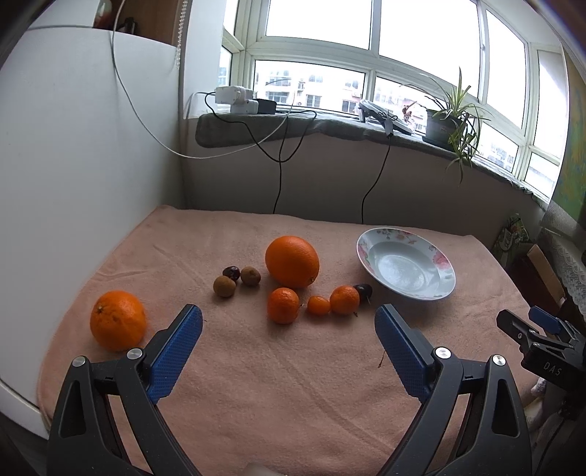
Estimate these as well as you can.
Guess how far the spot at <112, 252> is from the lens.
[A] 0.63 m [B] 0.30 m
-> [B]
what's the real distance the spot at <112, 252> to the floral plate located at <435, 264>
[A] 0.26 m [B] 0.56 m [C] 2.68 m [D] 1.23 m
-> [B]
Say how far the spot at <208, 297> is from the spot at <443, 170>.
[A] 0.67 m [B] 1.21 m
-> [A]
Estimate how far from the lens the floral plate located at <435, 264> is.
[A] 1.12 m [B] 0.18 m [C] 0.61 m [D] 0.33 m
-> [D]
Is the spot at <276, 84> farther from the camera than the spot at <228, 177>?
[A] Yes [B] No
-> [A]
